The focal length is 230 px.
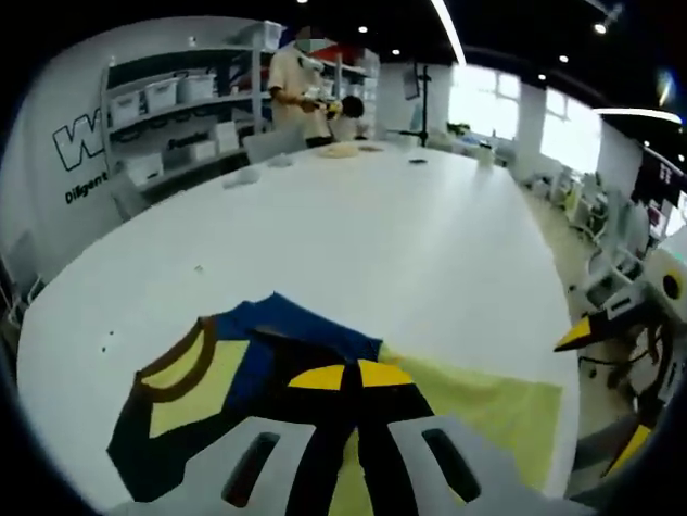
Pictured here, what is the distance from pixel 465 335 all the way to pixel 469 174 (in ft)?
3.020

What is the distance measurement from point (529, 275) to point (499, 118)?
541.5 centimetres

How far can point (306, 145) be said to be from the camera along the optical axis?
132.0 centimetres

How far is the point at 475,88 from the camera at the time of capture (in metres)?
3.484

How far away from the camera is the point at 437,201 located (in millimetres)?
578

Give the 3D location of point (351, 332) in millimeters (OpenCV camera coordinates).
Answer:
(8, 79, 236)

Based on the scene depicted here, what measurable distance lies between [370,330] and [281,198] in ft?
1.506

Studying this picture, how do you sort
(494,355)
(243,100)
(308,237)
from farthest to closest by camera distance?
1. (243,100)
2. (308,237)
3. (494,355)

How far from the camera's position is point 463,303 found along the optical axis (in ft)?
0.908

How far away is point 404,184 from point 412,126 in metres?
1.349

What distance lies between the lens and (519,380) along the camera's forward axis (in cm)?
17.1

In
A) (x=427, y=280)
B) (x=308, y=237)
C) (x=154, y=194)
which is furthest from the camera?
(x=154, y=194)

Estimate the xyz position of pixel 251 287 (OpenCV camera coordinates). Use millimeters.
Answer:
(-130, 41, 306)

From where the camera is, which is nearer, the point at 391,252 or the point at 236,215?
the point at 391,252

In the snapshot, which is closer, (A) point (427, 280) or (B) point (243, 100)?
(A) point (427, 280)

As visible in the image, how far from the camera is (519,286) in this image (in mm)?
296

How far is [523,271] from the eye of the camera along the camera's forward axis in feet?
1.078

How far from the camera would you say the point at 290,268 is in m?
0.340

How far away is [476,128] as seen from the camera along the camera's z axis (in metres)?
3.948

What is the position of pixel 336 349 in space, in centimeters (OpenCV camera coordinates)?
(-0.7, 9.2, 22.2)

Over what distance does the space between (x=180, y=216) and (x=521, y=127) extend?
5.754 meters

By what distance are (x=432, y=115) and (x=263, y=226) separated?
5.438 meters

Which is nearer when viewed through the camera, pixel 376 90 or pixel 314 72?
pixel 314 72
